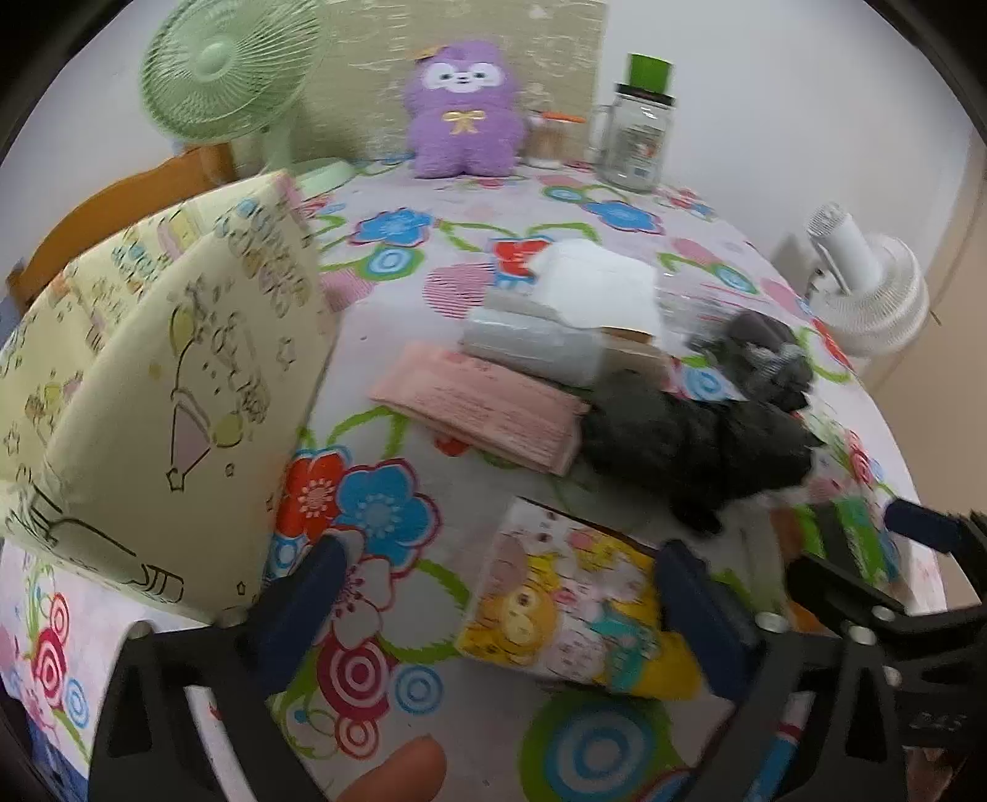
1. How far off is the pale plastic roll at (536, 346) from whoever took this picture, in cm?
16.7 cm.
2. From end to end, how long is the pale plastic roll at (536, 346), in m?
0.064 m.
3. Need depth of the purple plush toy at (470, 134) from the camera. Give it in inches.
13.0 in.
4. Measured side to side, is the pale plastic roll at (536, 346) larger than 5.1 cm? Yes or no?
No.
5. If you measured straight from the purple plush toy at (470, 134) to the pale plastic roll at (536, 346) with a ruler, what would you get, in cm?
34.0 cm.
